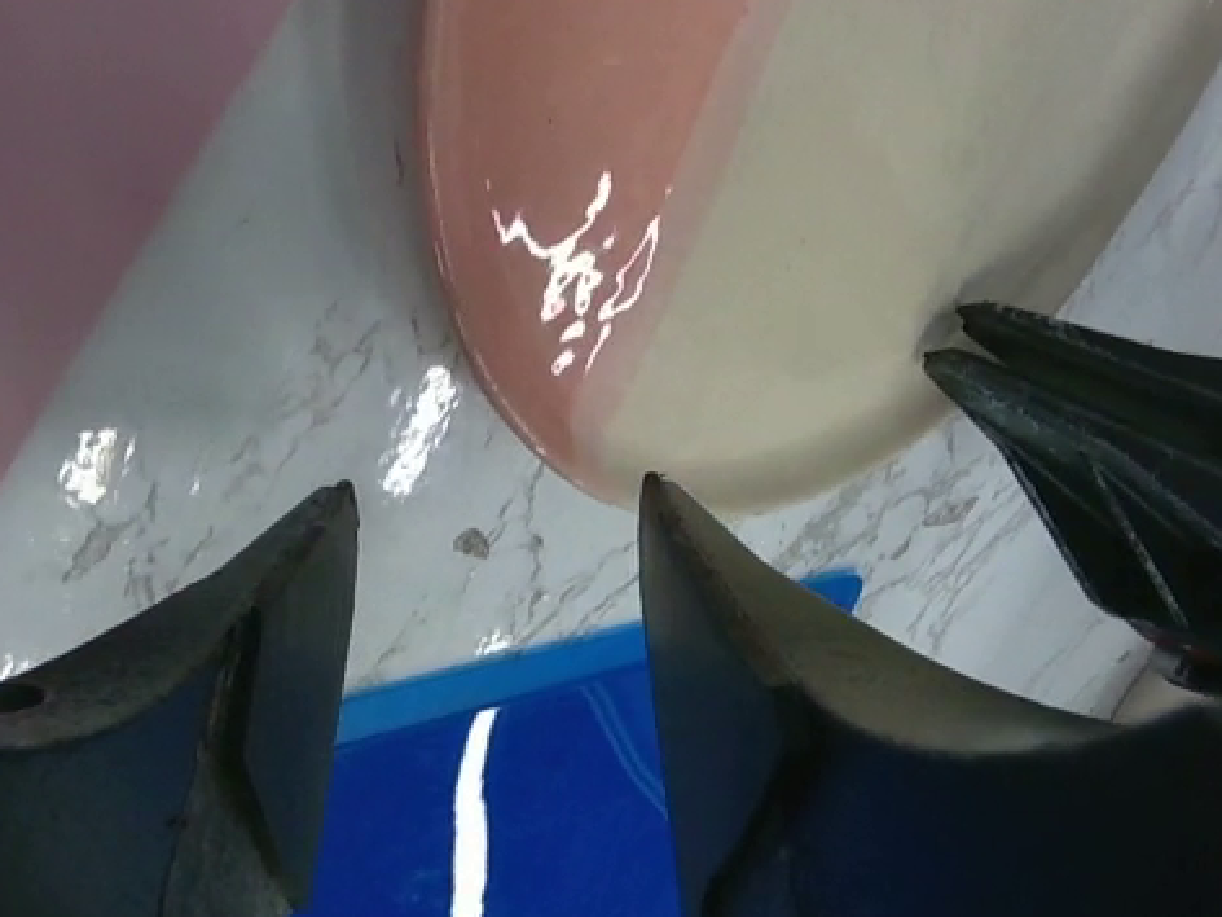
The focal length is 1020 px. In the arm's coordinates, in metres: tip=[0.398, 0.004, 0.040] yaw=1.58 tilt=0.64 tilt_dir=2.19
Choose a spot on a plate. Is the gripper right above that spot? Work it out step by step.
Plate: pixel (814, 50)
Where the gripper would land: (402, 413)
Offset right in the image ≈ 0.077 m
Offset up in the image ≈ 0.052 m
Image right, in the arm's axes = (cos(yaw), sin(yaw)) = (cos(1.58), sin(1.58)) = (-0.009, 1.000)
Image up, in the arm's axes = (-sin(yaw), cos(yaw)) = (-1.000, -0.009)
Move = offset right × image right + offset up × image up = 0.077 × (-0.009, 1.000) + 0.052 × (-1.000, -0.009) = (-0.053, 0.077) m
Target = tip + move = (0.398, 0.004) + (-0.053, 0.077) = (0.345, 0.081) m
Length of the move = √((-0.053)² + 0.077²) = 0.093 m
Lined up (within 0.02 m)? 0.093 ≥ 0.02, so no
